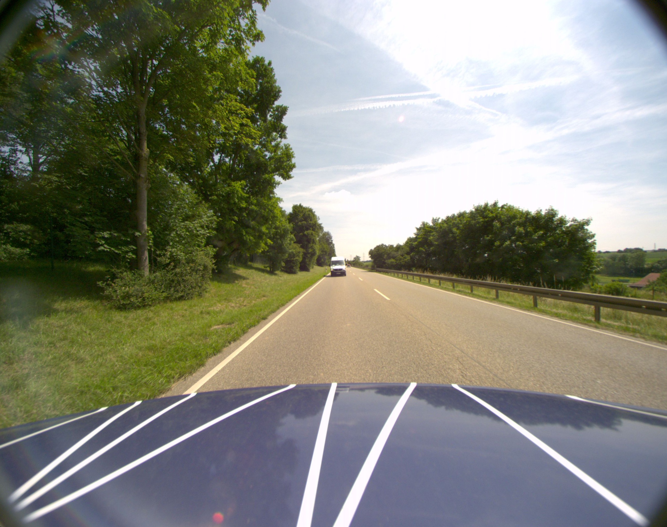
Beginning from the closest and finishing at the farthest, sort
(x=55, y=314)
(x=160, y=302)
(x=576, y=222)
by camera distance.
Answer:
(x=55, y=314) < (x=160, y=302) < (x=576, y=222)

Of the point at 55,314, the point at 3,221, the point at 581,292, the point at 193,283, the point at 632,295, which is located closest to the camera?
the point at 55,314

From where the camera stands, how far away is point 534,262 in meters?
19.8

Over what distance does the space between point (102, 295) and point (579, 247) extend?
29538 millimetres

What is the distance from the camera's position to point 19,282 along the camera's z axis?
8160mm

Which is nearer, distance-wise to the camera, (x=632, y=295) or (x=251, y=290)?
(x=251, y=290)

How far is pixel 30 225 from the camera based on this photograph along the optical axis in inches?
570

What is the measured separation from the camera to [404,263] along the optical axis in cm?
4271

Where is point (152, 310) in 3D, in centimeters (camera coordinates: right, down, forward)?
(-656, 159, 845)

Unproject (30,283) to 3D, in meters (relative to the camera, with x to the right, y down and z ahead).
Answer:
(-10.60, 0.62, 8.16)

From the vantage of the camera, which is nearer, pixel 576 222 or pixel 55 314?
pixel 55 314

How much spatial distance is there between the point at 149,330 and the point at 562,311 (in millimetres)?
14508

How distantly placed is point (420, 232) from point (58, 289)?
4727 centimetres

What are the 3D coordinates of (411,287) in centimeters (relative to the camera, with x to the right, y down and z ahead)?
(547, 149, 1668)

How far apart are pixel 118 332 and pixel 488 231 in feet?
95.5

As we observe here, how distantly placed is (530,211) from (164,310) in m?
31.9

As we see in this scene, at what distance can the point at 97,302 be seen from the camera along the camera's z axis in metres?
8.17

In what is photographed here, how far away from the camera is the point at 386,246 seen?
47.5m

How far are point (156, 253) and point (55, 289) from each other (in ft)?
10.4

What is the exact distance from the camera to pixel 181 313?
28.2 feet

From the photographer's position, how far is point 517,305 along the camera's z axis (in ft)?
32.9

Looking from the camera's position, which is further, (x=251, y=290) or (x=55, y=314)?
(x=251, y=290)

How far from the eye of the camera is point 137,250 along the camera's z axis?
1018 centimetres
